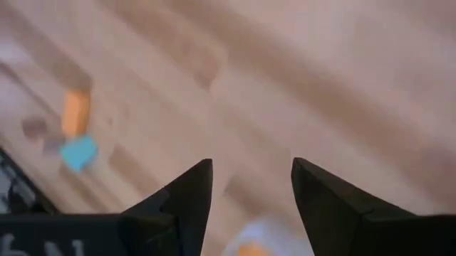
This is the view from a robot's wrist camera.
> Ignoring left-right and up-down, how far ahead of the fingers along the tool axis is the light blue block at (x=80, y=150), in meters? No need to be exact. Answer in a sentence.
The remaining forward travel before the fingers are even with the light blue block at (x=80, y=150) is 0.20 meters.
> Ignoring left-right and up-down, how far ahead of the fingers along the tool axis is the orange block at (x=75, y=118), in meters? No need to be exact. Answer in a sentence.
The remaining forward travel before the fingers are even with the orange block at (x=75, y=118) is 0.21 meters.
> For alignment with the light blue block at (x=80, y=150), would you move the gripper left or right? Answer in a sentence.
For alignment with the light blue block at (x=80, y=150), the direction of travel is left.
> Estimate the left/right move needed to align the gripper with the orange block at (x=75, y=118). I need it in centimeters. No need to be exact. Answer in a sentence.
Lining my fingers up with the orange block at (x=75, y=118) takes a sideways move of 23 centimeters left.
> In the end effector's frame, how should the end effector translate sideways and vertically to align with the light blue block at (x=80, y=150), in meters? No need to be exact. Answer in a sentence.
The sideways and vertical offset from the gripper's axis to the light blue block at (x=80, y=150) is 0.22 meters left and 0.09 meters down.
